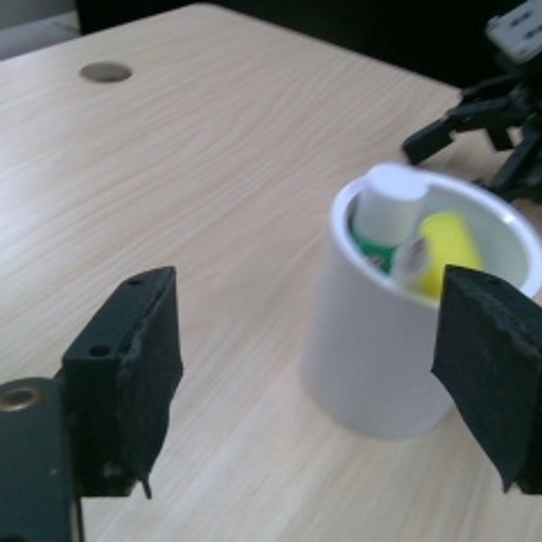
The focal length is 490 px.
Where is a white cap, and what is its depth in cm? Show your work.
Location: (387, 217)
Edges: (377, 241), (400, 166)
Size in the image = √((400 - 377)² + (241 - 166)²) = 78 px
True size ≈ 3.3 cm
Depth = focal length × true size / size in the image = 490 × 3.3 / 78 = 20.7 cm
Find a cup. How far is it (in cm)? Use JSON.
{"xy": [369, 380], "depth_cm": 20.7}
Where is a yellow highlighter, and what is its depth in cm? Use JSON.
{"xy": [443, 229], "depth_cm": 21.1}
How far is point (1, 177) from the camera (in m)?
0.34
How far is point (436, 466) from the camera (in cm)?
22.5
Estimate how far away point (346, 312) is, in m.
0.19
